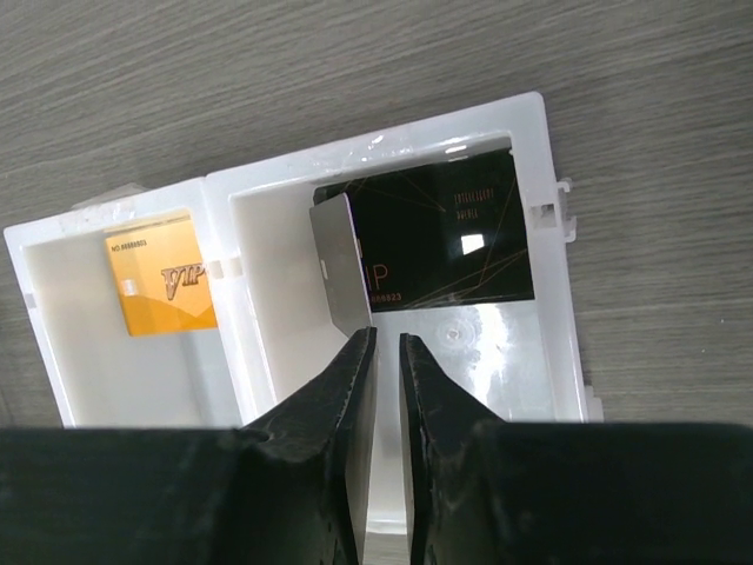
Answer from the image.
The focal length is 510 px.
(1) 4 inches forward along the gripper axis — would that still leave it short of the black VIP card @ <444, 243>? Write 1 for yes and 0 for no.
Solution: 0
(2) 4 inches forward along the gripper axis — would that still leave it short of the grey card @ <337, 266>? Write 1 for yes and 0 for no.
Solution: 0
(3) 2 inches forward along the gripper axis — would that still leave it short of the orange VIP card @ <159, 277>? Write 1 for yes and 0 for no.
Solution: 1
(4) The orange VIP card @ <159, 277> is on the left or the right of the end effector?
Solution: Left for the orange VIP card @ <159, 277>.
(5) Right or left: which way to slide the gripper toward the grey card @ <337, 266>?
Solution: Should be left.
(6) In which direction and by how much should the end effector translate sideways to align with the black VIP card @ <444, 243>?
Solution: Roughly 0.9 inches to the right.
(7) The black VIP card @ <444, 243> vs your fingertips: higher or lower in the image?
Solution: The black VIP card @ <444, 243> is higher in the image.
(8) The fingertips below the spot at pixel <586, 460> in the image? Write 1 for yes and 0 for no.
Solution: 0.
